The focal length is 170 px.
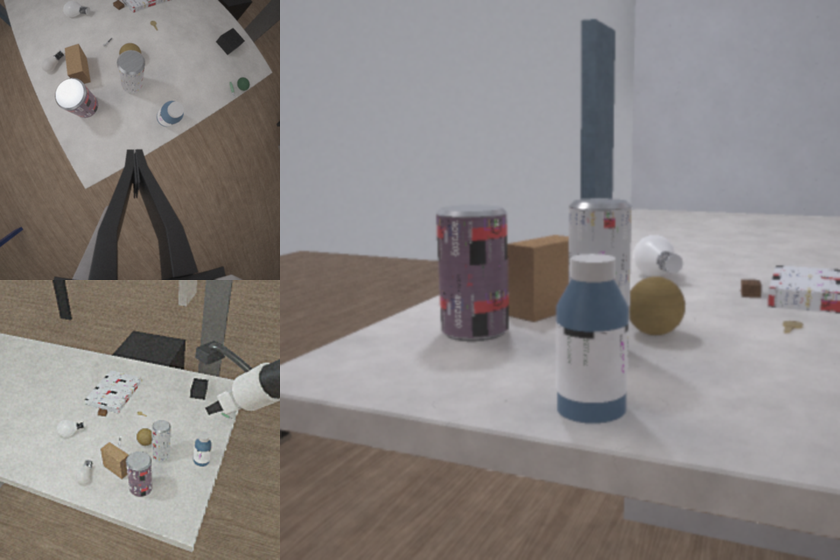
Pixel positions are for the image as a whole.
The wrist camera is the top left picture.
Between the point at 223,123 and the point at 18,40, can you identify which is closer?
the point at 18,40

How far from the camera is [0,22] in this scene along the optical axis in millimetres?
1302

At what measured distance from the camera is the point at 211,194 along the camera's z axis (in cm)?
137.0

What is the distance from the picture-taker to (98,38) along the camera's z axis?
42.0 centimetres

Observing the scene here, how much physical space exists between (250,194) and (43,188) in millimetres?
1974

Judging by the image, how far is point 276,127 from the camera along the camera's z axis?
140.5 centimetres

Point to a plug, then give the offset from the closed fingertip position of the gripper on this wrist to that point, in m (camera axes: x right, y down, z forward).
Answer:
(231, 88), offset (0.270, -0.159, 0.297)

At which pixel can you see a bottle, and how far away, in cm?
(170,113), 31.6 cm

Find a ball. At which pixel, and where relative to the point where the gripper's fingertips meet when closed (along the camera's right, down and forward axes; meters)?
[243,83], offset (0.297, -0.168, 0.271)

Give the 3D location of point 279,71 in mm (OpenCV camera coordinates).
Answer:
(1667, -786, 1418)

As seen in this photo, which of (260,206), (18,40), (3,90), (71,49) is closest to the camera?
(71,49)

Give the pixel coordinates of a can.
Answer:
(131, 70)

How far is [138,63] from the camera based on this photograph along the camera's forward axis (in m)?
0.289

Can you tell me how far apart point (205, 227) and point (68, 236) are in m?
1.294

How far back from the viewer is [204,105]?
1.407ft

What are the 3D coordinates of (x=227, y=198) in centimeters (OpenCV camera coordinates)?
(81.9, 53.5, 137.6)

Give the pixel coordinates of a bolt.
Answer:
(105, 44)

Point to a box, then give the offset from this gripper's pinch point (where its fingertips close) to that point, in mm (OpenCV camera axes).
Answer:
(77, 63), offset (-134, -187, 212)

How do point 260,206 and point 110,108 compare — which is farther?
point 260,206

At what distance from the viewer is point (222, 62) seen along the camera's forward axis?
17.04 inches

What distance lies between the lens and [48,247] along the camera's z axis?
1310mm

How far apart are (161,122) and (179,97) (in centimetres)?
9.4

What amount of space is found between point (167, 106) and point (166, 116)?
0.021m
